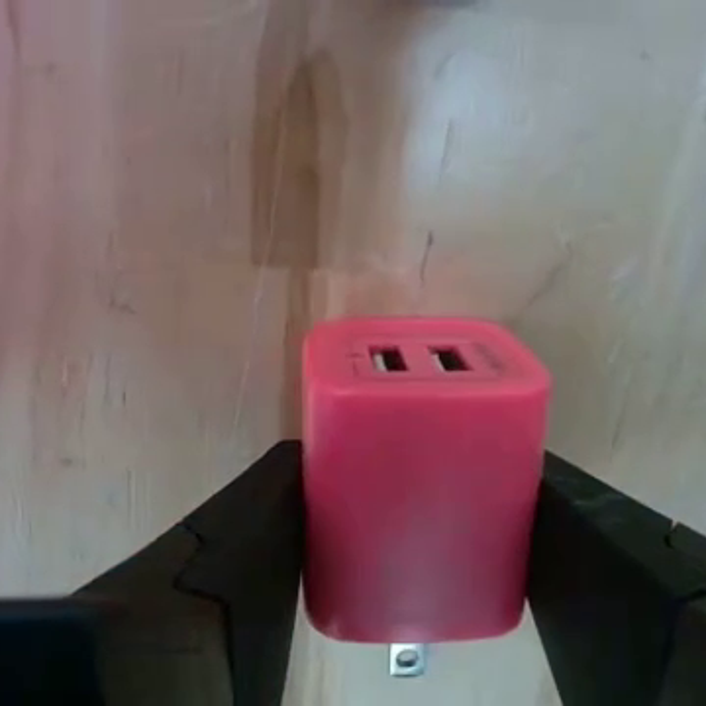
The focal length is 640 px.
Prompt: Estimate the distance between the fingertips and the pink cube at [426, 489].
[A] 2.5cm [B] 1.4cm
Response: [A]

